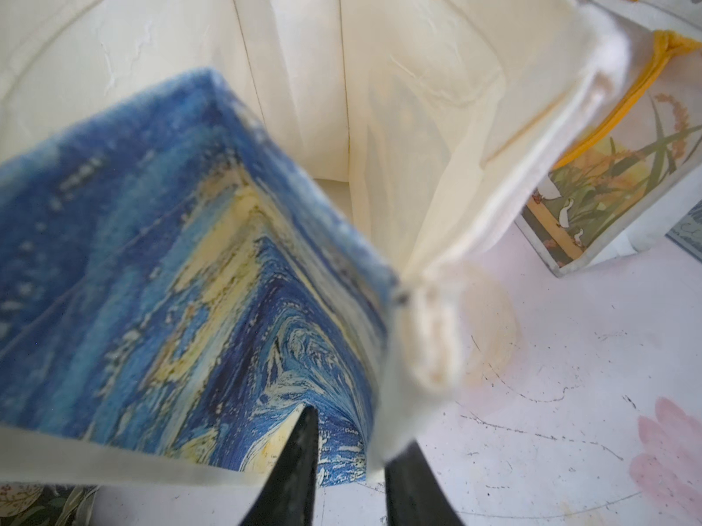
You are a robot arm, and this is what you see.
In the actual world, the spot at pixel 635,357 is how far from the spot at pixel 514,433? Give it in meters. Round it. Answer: I'd say 0.18m.
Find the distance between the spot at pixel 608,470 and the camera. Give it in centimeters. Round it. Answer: Approximately 28cm.
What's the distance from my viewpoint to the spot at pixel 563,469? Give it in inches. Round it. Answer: 11in or so.
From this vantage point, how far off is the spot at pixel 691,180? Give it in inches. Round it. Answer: Looks like 11in.
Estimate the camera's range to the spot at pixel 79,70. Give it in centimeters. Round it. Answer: Its depth is about 15cm.
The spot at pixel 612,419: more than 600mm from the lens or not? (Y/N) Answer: N
